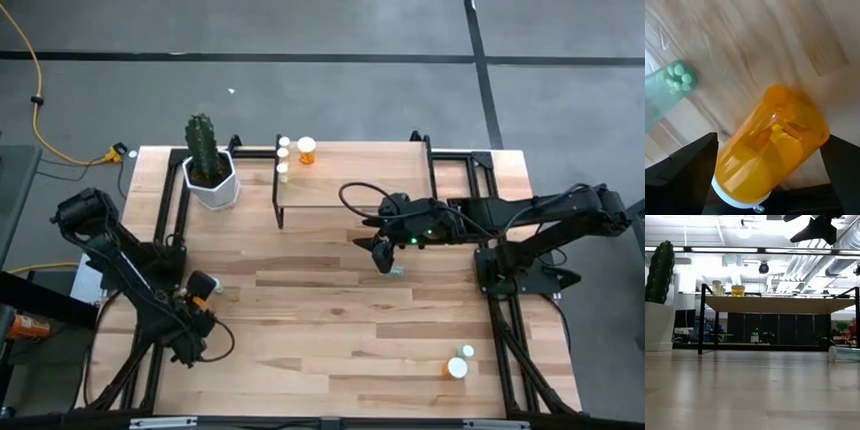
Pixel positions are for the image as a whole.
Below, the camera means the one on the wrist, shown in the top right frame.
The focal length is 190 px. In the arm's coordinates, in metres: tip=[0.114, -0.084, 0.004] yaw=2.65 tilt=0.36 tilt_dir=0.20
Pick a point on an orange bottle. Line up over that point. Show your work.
Orange bottle: at (770, 149)
Going straight down, the gripper lands at: (773, 142)
Error right in the picture ≈ -0.001 m
Error up in the picture ≈ 0.000 m
Picture right, in the arm's axes = (cos(yaw), sin(yaw)) = (cos(2.65), sin(2.65)) = (-0.882, 0.472)
Picture up, in the arm's axes = (-sin(yaw), cos(yaw)) = (-0.472, -0.882)
Move = error right · picture right + error up · picture up = -0.001 · (-0.882, 0.472) + 0.000 · (-0.472, -0.882) = (0.001, 0.000) m
New position = tip + move = (0.114, -0.084) + (0.001, 0.000) = (0.115, -0.084) m
Length of the move = √(0.001² + 0.000²) = 0.001 m
Lined up before the move (within 0.02 m)? 0.001 < 0.02, so yes
